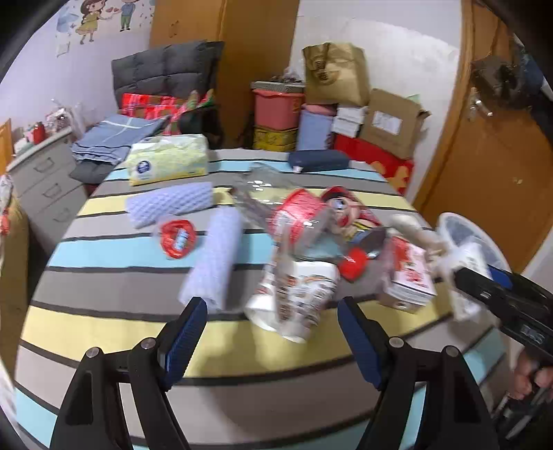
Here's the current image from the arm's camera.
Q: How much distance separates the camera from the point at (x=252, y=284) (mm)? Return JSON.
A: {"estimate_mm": 183}
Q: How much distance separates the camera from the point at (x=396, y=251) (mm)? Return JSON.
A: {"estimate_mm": 188}
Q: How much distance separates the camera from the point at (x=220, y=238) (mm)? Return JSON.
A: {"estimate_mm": 173}
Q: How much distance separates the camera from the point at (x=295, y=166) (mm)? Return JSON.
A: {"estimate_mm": 358}
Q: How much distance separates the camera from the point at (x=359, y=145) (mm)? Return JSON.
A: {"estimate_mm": 837}
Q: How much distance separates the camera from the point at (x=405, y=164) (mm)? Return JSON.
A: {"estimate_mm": 756}
